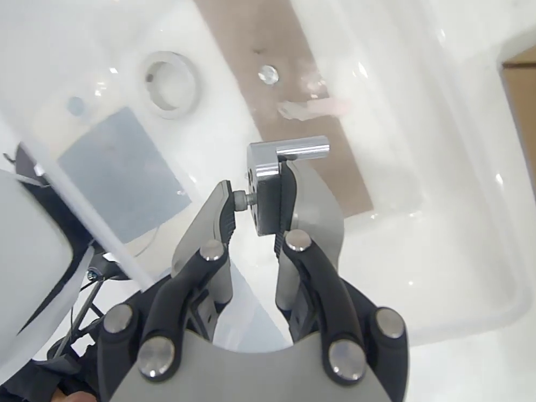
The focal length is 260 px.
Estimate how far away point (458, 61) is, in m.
0.162
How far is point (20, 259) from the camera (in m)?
0.233
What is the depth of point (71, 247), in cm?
29.8
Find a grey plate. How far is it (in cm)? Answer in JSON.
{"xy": [121, 172], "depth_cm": 20.9}
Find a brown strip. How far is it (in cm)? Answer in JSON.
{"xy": [241, 13], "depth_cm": 17.8}
